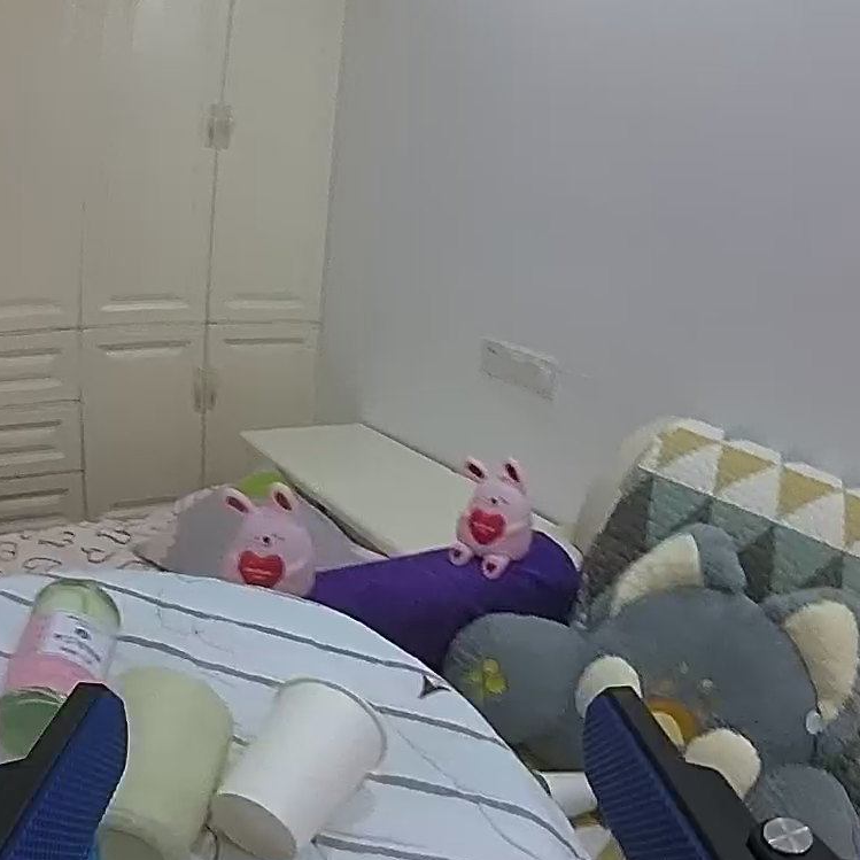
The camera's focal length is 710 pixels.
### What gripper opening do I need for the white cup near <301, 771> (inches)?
It measures about 2.4 in.

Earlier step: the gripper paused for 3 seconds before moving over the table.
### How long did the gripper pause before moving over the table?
3 seconds

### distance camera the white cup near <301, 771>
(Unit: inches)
Its depth is about 13.3 in.

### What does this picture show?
A gripper's two blue-padded fingers reach over a striped round table with a bottle and cups lying on it, with plush toys, a purple cushion and a pale wardrobe in the background.

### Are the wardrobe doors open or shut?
They are shut.

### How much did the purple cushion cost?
I can't tell the price of the purple cushion from a photo.

